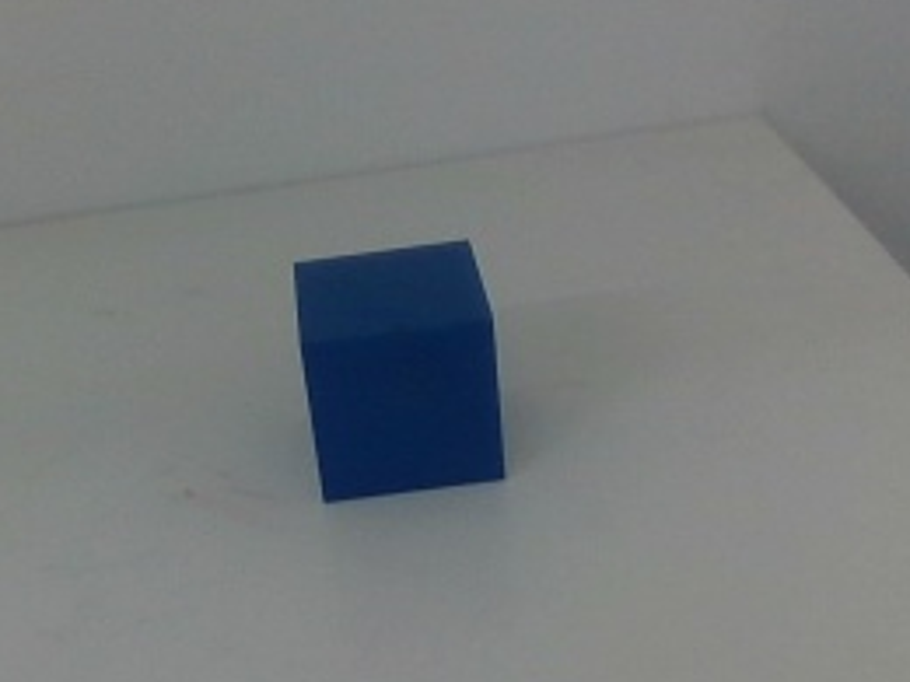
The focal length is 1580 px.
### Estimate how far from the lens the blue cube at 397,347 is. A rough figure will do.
41 cm.

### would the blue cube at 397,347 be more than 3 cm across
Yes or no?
Yes.

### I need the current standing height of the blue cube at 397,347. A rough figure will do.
5 cm.

